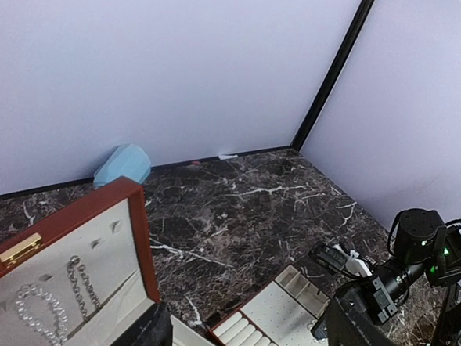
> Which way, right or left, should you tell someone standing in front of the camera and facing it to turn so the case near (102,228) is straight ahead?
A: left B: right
B: right
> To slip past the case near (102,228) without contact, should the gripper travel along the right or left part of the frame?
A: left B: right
B: right
